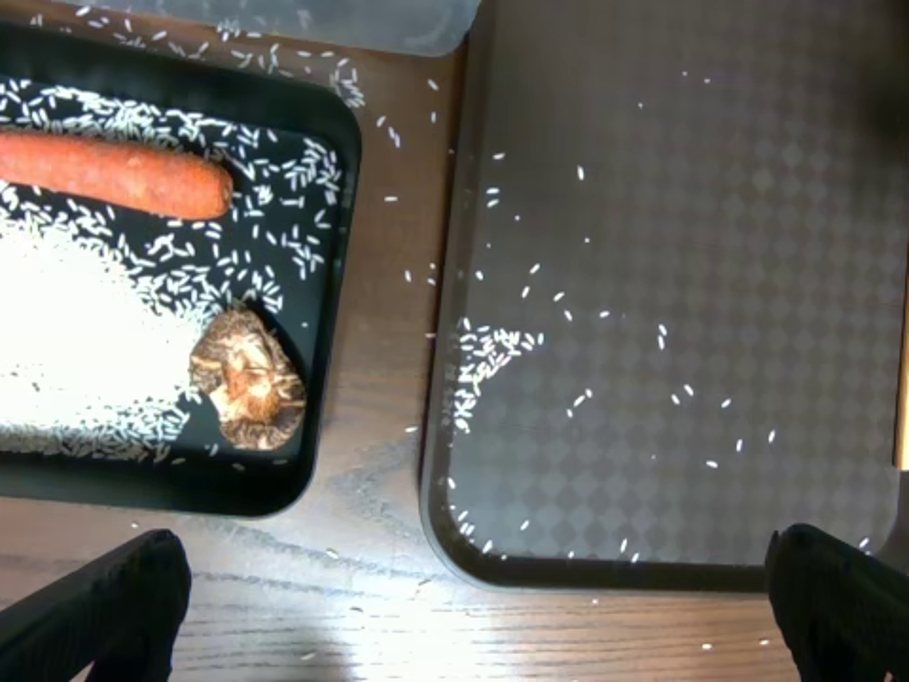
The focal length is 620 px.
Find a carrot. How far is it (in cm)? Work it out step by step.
Position in the image: (169, 182)
Endpoints: (59, 190), (70, 136)
Size in pixels = sqrt((70 - 59)^2 + (190 - 136)^2) = 55 px
Physical size ≈ 2.4 cm
Distance = focal length * physical size / size in pixels = 620 * 2.4 / 55 = 27.1 cm
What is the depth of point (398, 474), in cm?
30.9
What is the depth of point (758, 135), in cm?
34.5
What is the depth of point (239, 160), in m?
0.293
